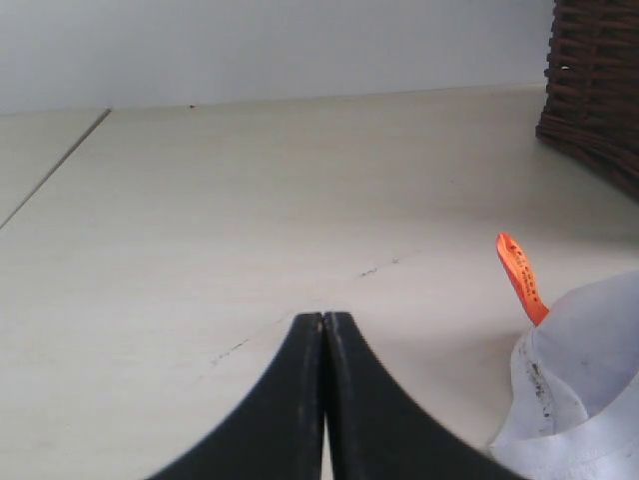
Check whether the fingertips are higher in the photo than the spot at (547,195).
no
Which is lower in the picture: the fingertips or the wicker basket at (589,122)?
the fingertips
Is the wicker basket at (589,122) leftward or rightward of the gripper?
right
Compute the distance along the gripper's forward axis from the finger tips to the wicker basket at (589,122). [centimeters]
34.4 centimeters
